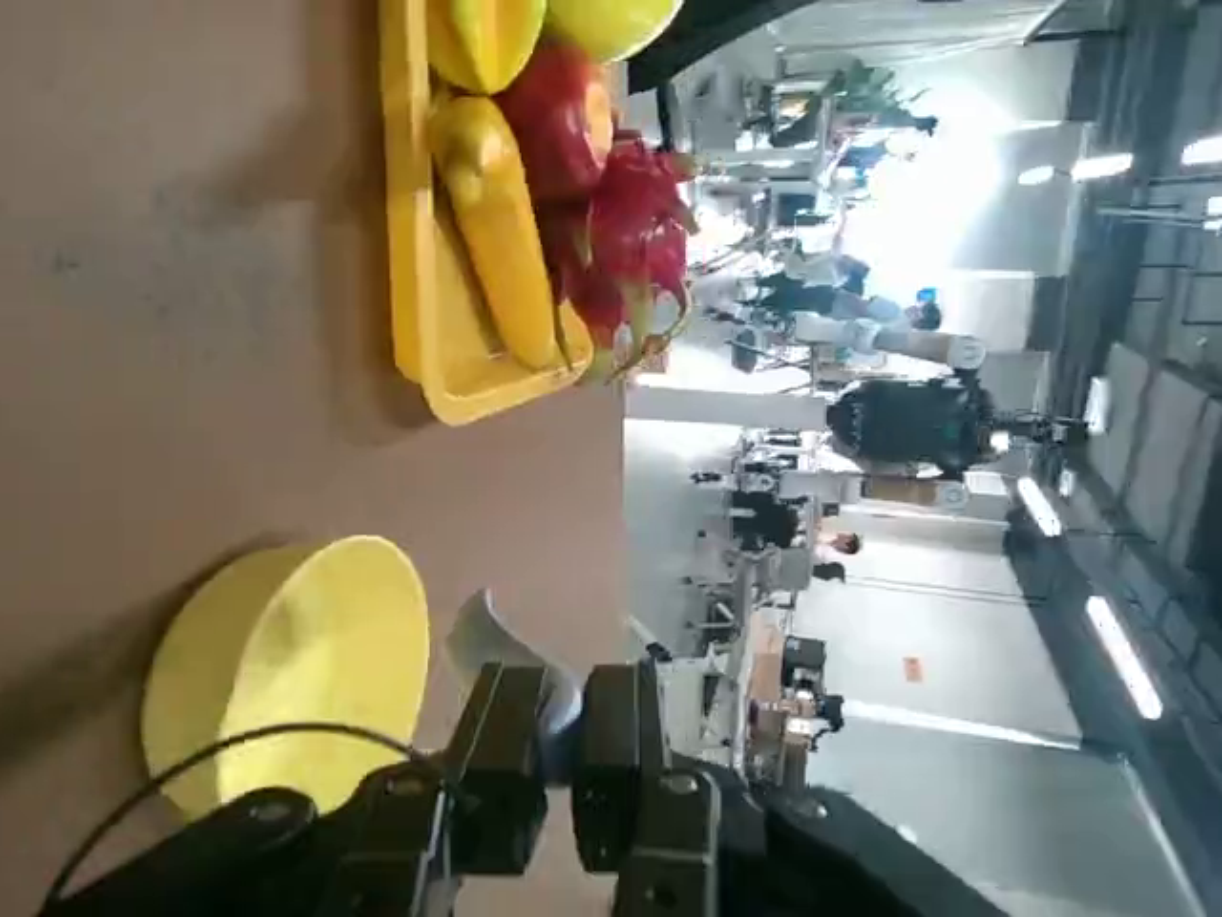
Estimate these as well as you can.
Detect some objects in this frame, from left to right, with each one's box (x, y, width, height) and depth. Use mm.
- yellow bowl: [141, 537, 289, 281]; 322 mm
- yellow tray: [380, 0, 214, 426]; 405 mm
- yellow-green fruit: [428, 0, 118, 94]; 325 mm
- yellow banana: [430, 97, 129, 272]; 297 mm
- red apple: [496, 40, 119, 163]; 373 mm
- red dragon fruit: [538, 132, 159, 244]; 442 mm

